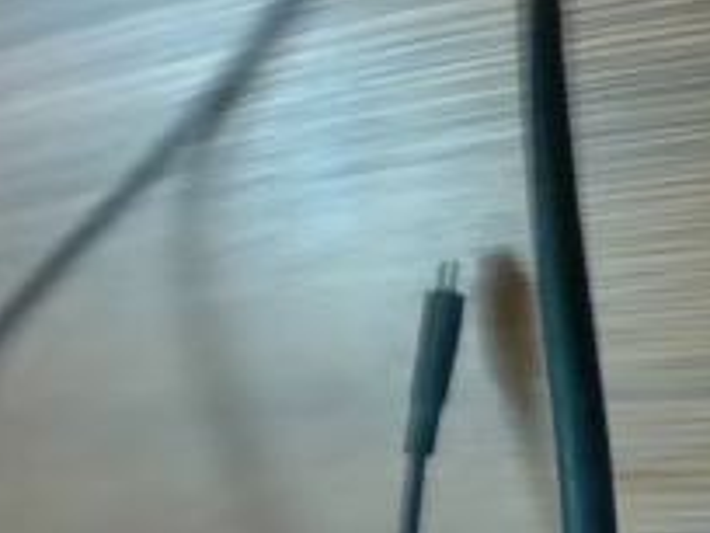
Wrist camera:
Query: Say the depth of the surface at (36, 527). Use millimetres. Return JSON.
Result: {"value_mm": 335}
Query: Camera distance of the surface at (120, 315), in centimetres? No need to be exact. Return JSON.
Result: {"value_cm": 31}
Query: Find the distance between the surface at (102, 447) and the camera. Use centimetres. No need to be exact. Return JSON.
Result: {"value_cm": 32}
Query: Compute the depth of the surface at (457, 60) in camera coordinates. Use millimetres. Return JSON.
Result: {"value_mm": 240}
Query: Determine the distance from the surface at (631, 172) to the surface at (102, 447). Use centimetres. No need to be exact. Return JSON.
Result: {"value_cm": 17}
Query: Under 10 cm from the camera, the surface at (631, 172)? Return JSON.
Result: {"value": false}
